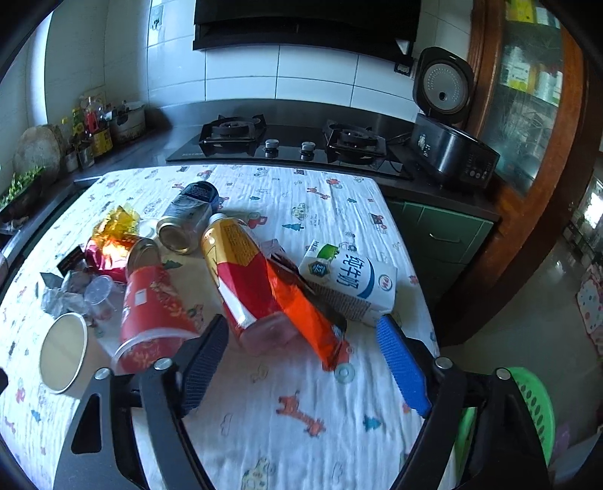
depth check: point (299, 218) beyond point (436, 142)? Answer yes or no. no
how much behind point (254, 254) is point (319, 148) Point (319, 148) is 468 mm farther back.
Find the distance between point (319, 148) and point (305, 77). They're about 405 mm apart.
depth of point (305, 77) Maybe 755 mm.
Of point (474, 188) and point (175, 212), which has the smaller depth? That's point (175, 212).
